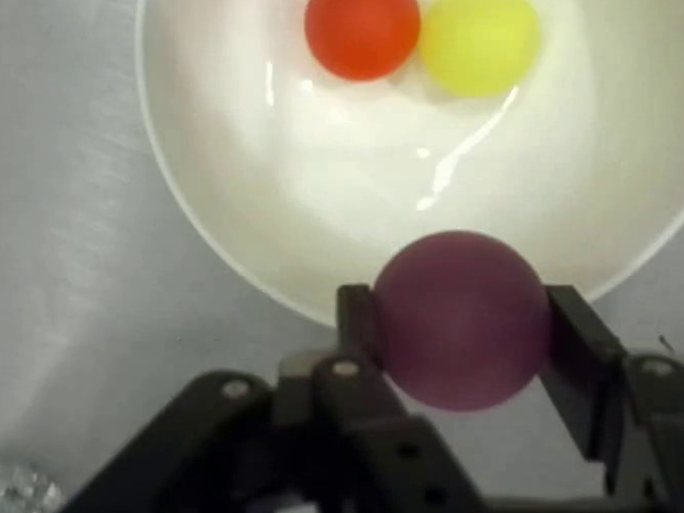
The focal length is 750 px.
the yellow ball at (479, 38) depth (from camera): 237 millimeters
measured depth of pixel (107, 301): 329 millimeters
